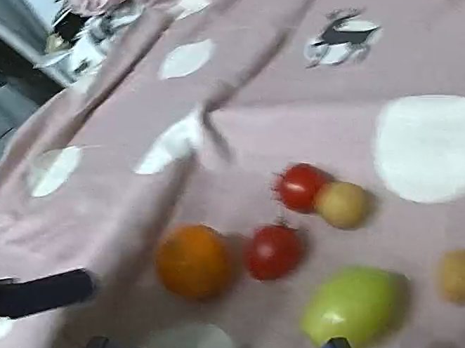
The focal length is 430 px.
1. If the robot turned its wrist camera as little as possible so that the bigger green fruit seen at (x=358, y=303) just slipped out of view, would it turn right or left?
Left.
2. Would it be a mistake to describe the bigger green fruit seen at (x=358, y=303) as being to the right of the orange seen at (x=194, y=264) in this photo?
No.
